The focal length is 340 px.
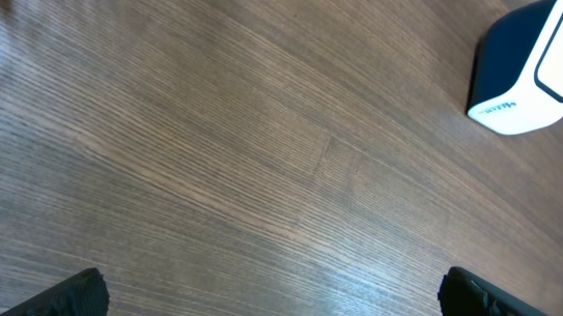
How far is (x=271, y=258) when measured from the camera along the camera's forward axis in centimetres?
25.4

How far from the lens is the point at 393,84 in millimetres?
330

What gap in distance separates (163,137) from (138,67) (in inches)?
1.89

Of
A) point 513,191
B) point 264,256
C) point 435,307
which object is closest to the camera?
point 264,256

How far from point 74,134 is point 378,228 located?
25.2cm

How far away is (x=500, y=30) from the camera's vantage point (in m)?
0.362

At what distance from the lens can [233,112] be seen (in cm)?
25.0

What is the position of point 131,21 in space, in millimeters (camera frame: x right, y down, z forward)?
(-99, -90, 221)

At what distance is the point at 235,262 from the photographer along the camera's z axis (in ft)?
0.790

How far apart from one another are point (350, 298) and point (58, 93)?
0.265 m

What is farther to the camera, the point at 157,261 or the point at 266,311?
the point at 266,311

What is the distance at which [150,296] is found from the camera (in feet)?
0.697

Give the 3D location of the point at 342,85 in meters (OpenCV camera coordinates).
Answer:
(0.054, -0.064, 0.300)

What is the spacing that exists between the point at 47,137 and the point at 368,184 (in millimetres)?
246

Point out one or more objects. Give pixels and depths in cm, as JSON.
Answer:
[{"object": "scanner", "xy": [534, 63], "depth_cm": 32.2}]

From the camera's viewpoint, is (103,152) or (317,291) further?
(317,291)

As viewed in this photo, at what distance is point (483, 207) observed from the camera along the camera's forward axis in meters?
0.383

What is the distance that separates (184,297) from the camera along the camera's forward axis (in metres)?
0.222
